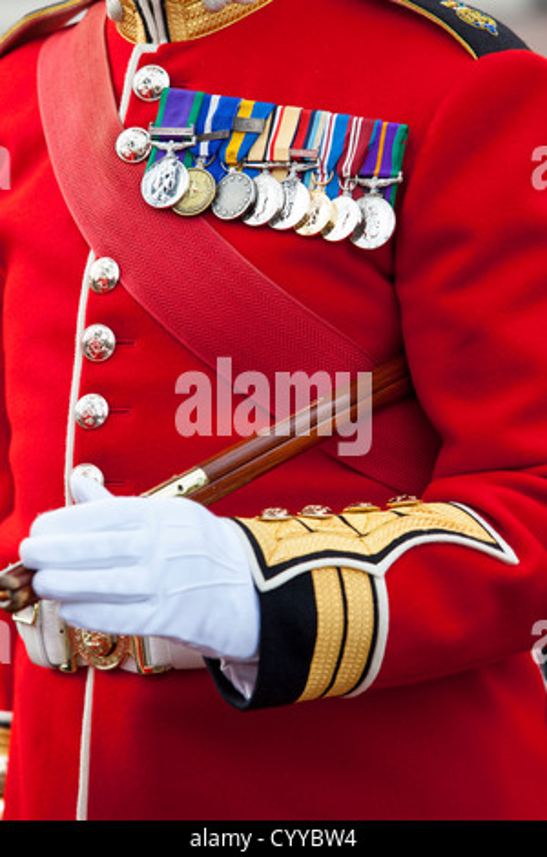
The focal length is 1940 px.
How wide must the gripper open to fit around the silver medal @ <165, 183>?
4cm.
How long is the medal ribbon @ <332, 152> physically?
6cm.
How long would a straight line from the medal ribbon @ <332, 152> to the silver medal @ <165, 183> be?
13cm.
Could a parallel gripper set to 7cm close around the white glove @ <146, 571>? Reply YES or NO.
NO.
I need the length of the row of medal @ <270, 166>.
21cm.
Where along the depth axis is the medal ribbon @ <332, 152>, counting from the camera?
143cm.
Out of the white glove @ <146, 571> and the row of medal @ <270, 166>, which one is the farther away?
The row of medal.
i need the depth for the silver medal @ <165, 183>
142cm.
